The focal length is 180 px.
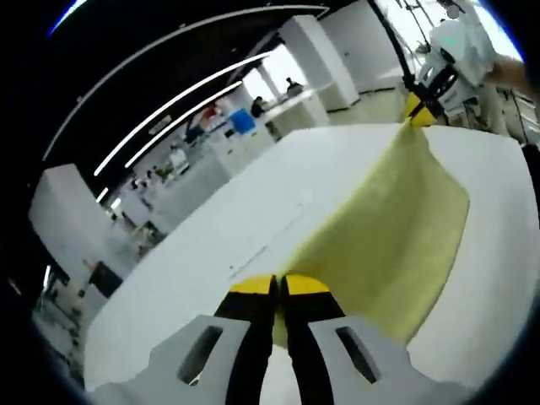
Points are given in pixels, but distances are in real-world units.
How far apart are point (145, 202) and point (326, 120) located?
10.377 feet

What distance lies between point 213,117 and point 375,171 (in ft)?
22.076

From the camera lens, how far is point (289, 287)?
3.70 inches

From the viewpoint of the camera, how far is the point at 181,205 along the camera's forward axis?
2.048 m

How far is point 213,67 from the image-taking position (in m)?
3.837

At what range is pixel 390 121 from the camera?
2.169 m

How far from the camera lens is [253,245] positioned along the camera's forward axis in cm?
44.0

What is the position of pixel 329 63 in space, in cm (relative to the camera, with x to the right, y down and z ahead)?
(118.5, -309.3, 312.0)

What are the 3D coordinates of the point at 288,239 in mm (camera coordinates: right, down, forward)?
(25, 89, 393)

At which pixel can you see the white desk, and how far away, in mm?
(253,228), 496 mm

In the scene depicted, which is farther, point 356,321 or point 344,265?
point 344,265

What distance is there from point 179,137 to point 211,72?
2.562m

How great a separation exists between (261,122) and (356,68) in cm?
330.1

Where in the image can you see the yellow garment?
[388, 245]

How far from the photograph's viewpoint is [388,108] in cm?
253.6

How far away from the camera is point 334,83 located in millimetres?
3293

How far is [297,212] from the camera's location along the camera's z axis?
453mm

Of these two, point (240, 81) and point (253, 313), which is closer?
point (253, 313)

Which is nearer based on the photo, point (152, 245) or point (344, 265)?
point (344, 265)
